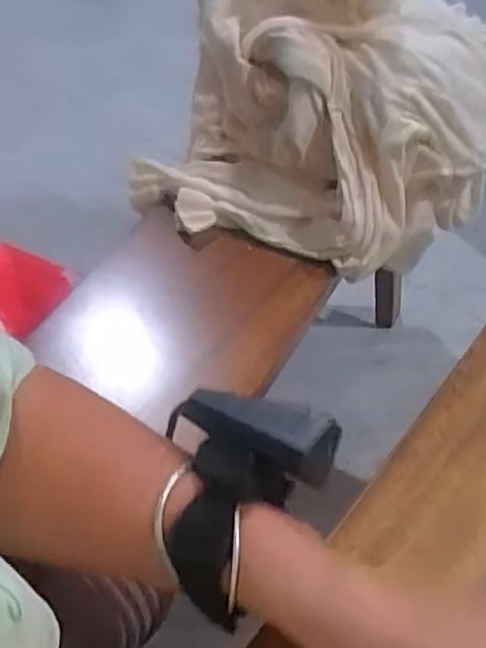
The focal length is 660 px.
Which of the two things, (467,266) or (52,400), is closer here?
(52,400)

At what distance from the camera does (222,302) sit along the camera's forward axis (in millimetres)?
918

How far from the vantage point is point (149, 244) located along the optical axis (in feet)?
3.155

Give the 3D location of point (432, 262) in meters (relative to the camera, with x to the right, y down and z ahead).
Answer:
(0.415, -0.128, 1.481)

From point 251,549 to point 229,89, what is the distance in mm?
804

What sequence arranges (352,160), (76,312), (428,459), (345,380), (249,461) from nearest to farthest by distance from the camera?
(249,461) < (428,459) < (352,160) < (76,312) < (345,380)

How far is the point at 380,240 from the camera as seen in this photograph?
87.2 centimetres

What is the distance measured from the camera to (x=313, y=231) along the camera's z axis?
889 millimetres

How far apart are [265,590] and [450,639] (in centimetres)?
7.2

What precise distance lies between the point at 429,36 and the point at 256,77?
0.232 meters

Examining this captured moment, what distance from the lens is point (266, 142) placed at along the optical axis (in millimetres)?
938

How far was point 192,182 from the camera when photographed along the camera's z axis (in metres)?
0.961

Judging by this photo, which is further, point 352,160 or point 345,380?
point 345,380

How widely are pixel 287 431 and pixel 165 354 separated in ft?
2.226

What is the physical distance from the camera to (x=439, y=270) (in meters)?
1.488

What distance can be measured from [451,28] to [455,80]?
6.6 centimetres

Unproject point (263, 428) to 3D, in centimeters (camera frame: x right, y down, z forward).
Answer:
(0.9, 4.4, 27.2)

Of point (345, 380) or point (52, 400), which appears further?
point (345, 380)

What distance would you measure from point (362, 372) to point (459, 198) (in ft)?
1.471

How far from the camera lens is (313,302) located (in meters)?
0.875

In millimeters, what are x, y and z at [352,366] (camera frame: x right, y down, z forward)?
(229, 92, 1373)

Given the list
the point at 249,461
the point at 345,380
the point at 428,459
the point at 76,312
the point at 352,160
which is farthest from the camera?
the point at 345,380

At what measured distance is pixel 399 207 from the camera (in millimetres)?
860
